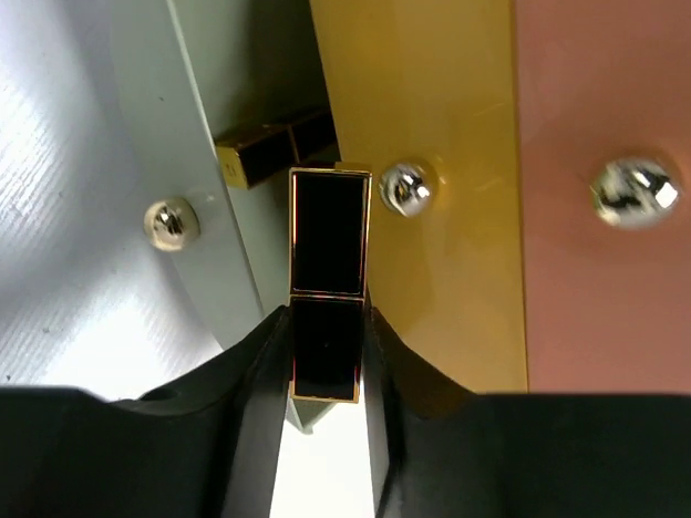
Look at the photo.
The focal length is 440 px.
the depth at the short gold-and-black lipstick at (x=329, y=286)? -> 0.129 m.
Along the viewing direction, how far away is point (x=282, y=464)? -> 0.326 m.
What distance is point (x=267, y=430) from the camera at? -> 0.096 m.
